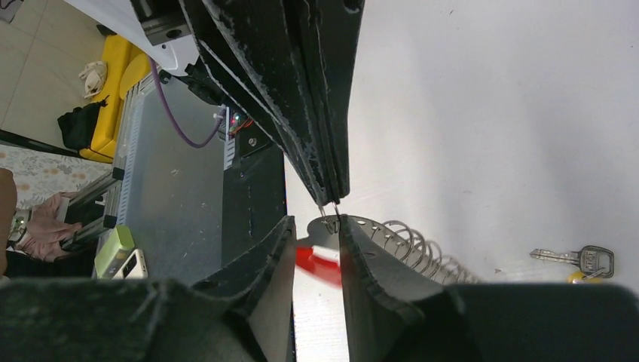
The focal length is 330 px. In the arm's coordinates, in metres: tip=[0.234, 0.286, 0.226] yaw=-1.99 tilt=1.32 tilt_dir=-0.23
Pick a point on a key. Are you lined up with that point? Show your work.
Key: pixel (593, 258)
Where the gripper would land if it went straight down: (444, 269)
Offset right in the image ≈ 0.114 m
Offset up in the image ≈ 0.000 m
Image right, in the arm's axes = (cos(yaw), sin(yaw)) = (cos(-1.99), sin(-1.99)) = (-0.407, -0.913)
Image up, in the arm's axes = (-sin(yaw), cos(yaw)) = (0.913, -0.407)
Move = offset right * image right + offset up * image up = 0.114 * (-0.407, -0.913) + 0.000 * (0.913, -0.407) = (-0.046, -0.104) m
Target = tip + move = (0.234, 0.286) + (-0.046, -0.104) = (0.188, 0.182) m
Distance to move = sqrt((-0.046)^2 + (-0.104)^2) = 0.114 m
Lined up (within 0.02 m)? 0.114 >= 0.02, so no
